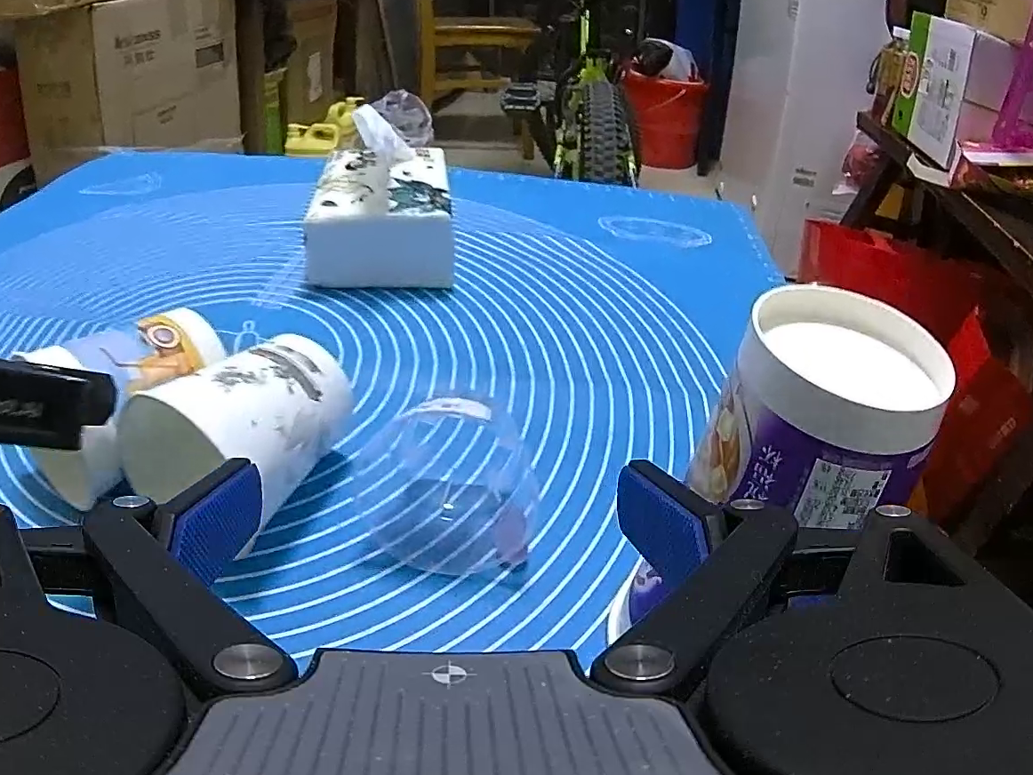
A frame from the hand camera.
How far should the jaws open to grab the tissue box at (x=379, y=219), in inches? 3.4in
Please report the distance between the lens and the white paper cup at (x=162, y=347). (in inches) 10.0in
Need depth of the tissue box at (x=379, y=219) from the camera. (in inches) 15.0in
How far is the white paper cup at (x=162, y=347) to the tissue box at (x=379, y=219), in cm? 16.3cm
